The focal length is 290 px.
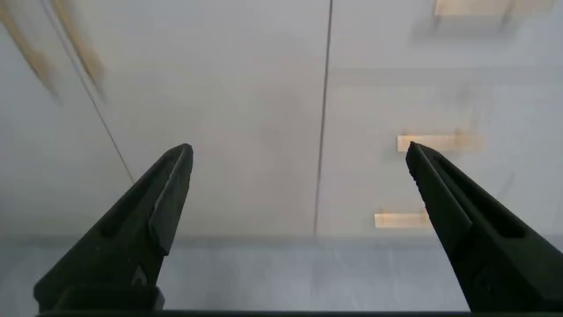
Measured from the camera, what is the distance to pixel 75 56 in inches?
19.77

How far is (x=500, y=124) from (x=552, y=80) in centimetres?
10.1

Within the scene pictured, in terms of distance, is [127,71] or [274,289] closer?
[127,71]

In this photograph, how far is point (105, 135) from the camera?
626mm

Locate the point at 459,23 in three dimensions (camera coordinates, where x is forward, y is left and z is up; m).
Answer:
(0.428, -0.272, 0.203)

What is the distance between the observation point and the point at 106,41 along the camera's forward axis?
0.481 metres

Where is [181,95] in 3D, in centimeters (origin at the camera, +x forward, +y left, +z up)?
(55.2, 19.0, 12.0)

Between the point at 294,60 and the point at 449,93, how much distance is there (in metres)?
0.285

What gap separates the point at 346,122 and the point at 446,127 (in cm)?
19.7

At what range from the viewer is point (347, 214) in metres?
0.784

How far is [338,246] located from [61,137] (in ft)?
2.451

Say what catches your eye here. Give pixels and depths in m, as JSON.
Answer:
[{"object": "drawer fronts", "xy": [397, 71], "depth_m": 0.487}]

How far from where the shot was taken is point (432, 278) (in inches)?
29.99

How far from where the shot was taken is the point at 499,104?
0.516 metres

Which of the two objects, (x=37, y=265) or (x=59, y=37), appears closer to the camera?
(x=59, y=37)

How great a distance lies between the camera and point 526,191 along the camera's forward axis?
67.0 cm

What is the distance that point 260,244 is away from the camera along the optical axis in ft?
2.601
